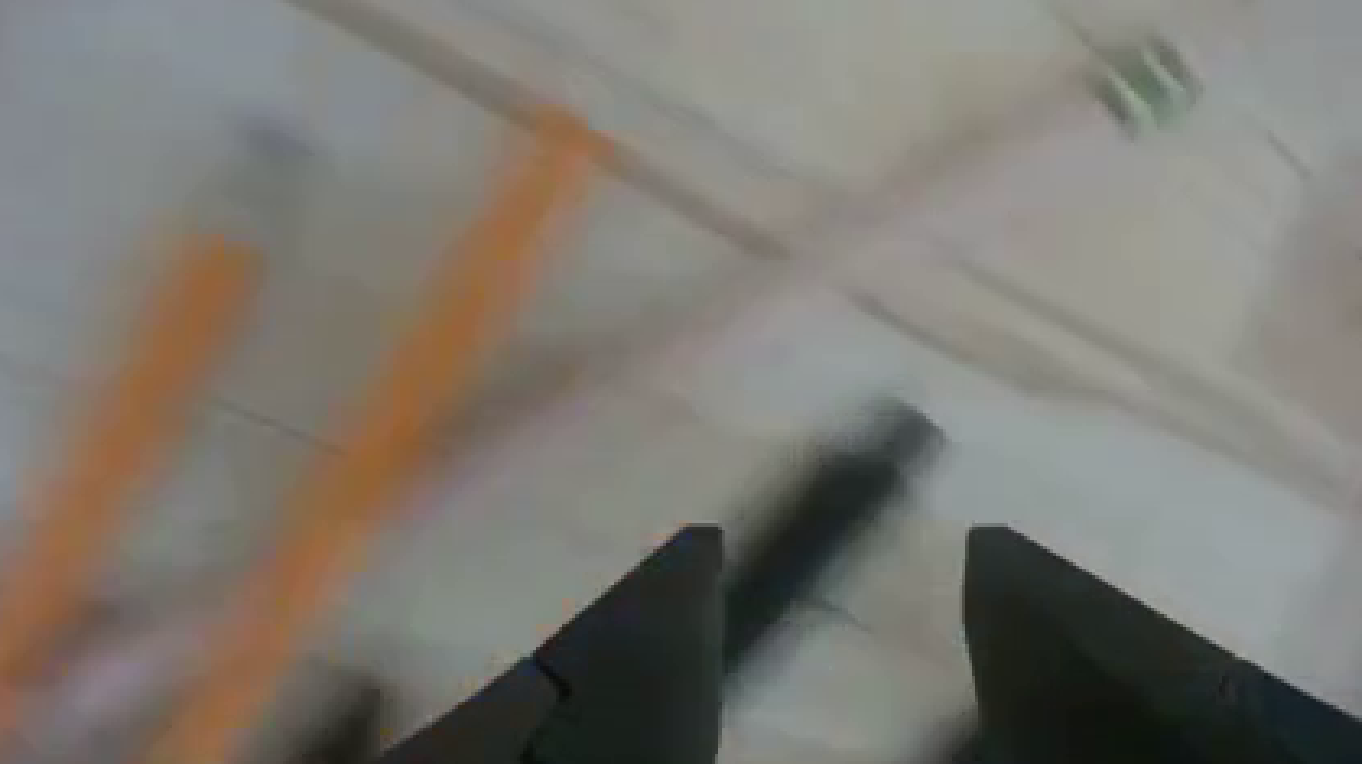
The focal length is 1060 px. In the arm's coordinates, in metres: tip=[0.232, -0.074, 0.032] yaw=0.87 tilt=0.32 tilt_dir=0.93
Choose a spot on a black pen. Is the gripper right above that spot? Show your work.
Black pen: pixel (811, 531)
Spot straight below the gripper: (717, 403)
Error right in the image ≈ 0.014 m
Error up in the image ≈ -0.022 m
Image right, in the arm's axes = (cos(yaw), sin(yaw)) = (cos(0.87), sin(0.87)) = (0.645, 0.764)
Image up, in the arm's axes = (-sin(yaw), cos(yaw)) = (-0.764, 0.645)
Move = error right × image right + error up × image up = 0.014 × (0.645, 0.764) + (-0.022) × (-0.764, 0.645) = (0.026, -0.003) m
Target = tip + move = (0.232, -0.074) + (0.026, -0.003) = (0.258, -0.077) m
Length of the move = √(0.026² + (-0.003)²) = 0.026 m
Lined up (within 0.02 m)? 0.026 ≥ 0.02, so no
